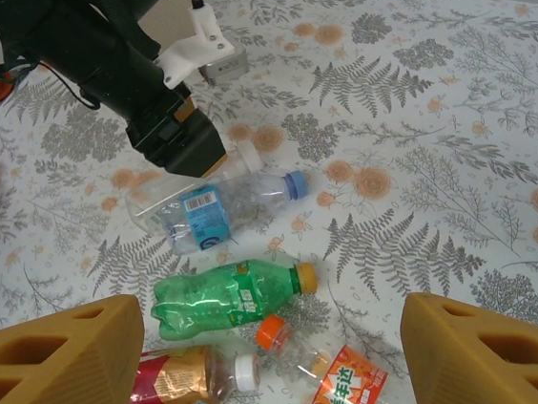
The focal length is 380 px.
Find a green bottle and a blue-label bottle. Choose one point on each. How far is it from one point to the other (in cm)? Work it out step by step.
Green bottle: pixel (236, 293), depth ≈ 35.2 cm
Blue-label bottle: pixel (202, 214), depth ≈ 38.2 cm
Offset in the image plane ≈ 8.0 cm
Depth offset = 38.2 − 35.2 = 3.0 cm
Straight-line distance = √(offset in the image plane² + depth offset²) = √(8.0² + 3.0²) = 8.5 cm
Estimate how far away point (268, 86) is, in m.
0.54
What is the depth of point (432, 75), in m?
0.48
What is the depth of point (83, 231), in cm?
49.1
